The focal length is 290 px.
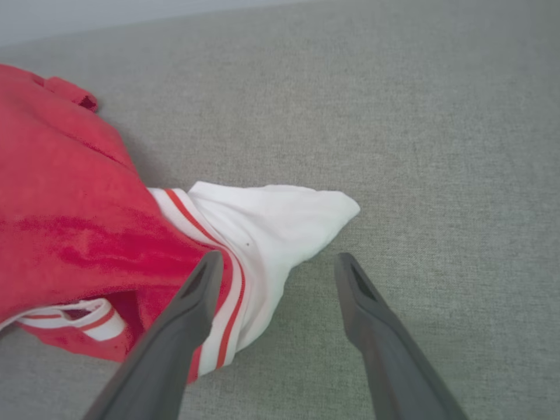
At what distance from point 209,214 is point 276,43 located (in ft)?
0.631

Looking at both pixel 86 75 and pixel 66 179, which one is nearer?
pixel 66 179

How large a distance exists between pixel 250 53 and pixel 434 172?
18.3cm

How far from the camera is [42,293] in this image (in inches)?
5.71

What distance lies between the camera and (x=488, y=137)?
18.9 centimetres

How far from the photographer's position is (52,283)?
0.145 meters

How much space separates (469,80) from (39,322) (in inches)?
12.60

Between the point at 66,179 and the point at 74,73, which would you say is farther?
the point at 74,73

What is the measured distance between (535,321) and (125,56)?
0.379m

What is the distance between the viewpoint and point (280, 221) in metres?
0.150

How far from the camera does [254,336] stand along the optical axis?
0.141 metres

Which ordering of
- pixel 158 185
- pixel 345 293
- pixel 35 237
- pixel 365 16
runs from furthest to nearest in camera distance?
pixel 365 16 → pixel 158 185 → pixel 35 237 → pixel 345 293

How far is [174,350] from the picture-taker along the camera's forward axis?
7.0 centimetres

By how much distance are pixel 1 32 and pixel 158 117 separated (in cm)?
55.4

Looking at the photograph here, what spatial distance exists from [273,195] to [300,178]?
1.48 inches

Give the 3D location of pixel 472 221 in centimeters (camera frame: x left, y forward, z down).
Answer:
(-11.1, 16.7, 0.7)

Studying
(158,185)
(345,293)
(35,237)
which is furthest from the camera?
(158,185)

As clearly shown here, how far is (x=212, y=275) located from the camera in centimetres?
9.3

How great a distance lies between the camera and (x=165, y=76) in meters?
0.254

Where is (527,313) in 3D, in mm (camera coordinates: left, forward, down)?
(-126, 146, 53)

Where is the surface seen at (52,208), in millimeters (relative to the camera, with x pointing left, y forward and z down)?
(117, 144, -1)

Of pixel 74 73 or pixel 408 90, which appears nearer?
pixel 408 90

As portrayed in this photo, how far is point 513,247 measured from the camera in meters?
0.159
